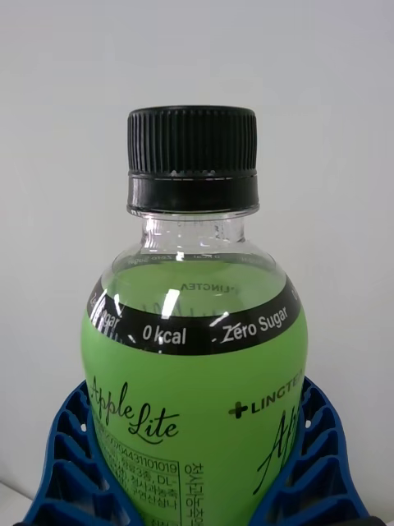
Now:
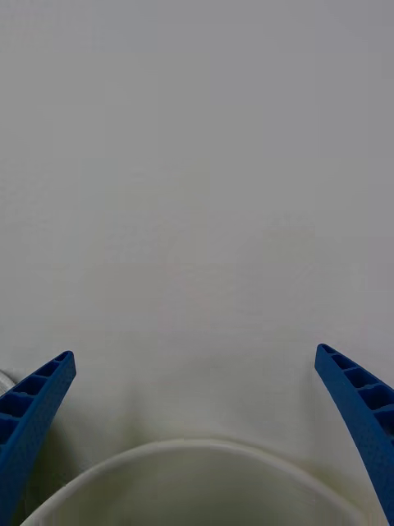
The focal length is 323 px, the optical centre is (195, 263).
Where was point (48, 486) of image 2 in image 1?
out of view
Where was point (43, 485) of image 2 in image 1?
out of view
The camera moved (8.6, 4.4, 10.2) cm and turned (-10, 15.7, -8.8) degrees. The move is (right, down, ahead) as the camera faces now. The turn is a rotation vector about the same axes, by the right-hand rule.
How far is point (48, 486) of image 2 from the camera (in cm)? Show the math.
In image 1: out of view, so can't triangulate
Depth by eye ≈ 24.0 cm
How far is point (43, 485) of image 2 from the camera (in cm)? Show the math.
In image 1: out of view, so can't triangulate
Depth by eye ≈ 24.0 cm
